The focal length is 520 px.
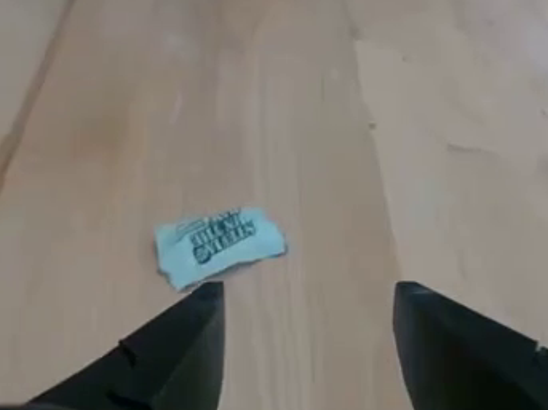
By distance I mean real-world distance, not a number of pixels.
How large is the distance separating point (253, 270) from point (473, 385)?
6.24 inches

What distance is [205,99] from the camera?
29.4 centimetres

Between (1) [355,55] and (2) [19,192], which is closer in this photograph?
(2) [19,192]

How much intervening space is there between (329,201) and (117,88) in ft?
0.436

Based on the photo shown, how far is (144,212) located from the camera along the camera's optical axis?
23.5cm

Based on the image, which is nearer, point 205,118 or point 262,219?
point 262,219

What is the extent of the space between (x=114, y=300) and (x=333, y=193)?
122 millimetres

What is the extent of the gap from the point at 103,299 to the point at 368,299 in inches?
4.47

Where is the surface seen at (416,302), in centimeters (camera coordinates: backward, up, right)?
(-9.5, -1.8, 2.6)

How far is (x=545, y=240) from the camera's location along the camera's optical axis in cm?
27.9

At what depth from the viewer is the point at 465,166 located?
0.998 ft

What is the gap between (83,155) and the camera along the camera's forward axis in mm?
249

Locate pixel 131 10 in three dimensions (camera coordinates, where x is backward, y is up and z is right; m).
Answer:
(-0.336, 0.127, -0.093)

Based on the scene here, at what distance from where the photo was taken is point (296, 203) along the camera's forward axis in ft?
0.847

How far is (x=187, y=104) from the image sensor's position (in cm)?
28.8

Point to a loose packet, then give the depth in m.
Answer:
[221, 243], 0.225 m

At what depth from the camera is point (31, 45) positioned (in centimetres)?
29.3

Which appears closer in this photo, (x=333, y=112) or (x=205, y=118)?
(x=205, y=118)
